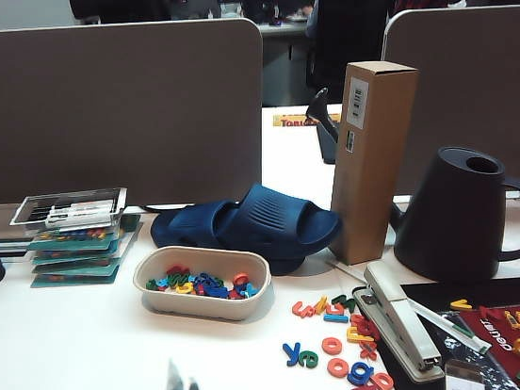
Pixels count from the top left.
Q: If the stapler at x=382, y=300 gets towed away from the middle of the image, which side goes first, right or left?
A) left
B) right
A: B
Q: Which way should a virtual pan shift the view, left or right, so that the stapler drifts toward the edge?
A) right
B) left
A: B
